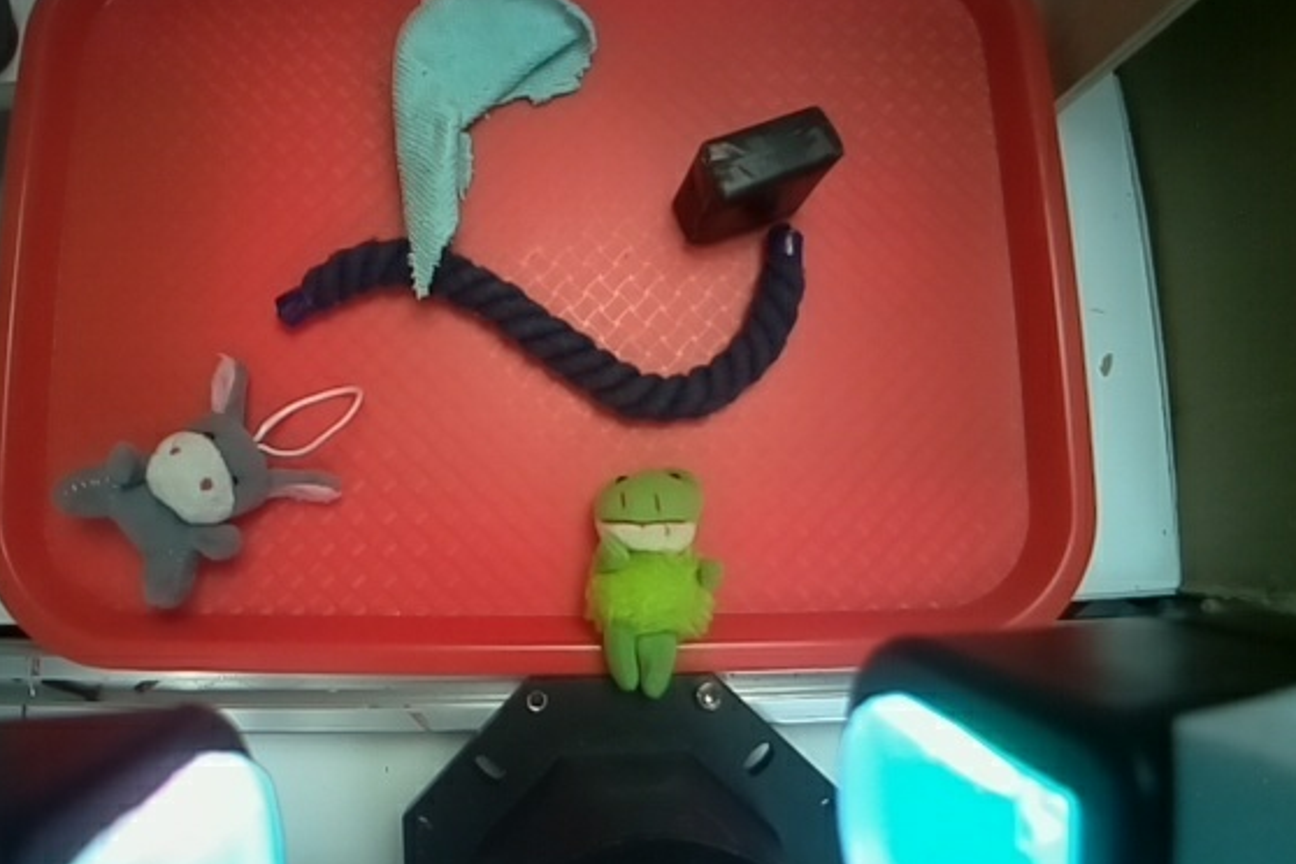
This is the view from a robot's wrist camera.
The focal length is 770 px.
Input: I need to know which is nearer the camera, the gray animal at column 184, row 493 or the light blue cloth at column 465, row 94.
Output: The gray animal.
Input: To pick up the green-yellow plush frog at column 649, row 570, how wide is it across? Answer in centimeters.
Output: About 4.5 centimeters, judging by the image.
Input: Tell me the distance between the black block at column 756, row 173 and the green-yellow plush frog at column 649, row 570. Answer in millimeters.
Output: approx 146 millimeters
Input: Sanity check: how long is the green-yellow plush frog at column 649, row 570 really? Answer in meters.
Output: It's 0.077 meters long.
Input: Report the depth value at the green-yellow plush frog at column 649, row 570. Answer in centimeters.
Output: Roughly 26.1 centimeters from the viewpoint.
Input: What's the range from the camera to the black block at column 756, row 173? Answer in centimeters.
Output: Maybe 27.2 centimeters.
